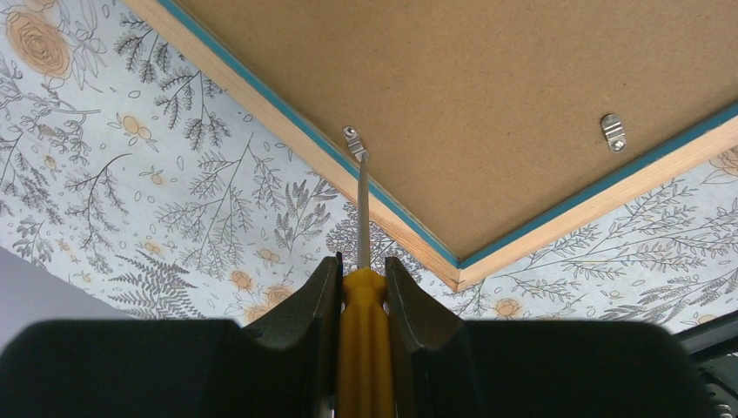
- How far apart are the spot at pixel <120, 209> and the spot at pixel <244, 232> in real space, point to point, in metres?
- 0.107 m
- I'd like the distance from the camera to the spot at pixel <197, 274>. Give it in metres.
- 0.332 m
- Please report the distance between the lens and the spot at pixel <584, 279>. Give it in metres.
- 0.260 m
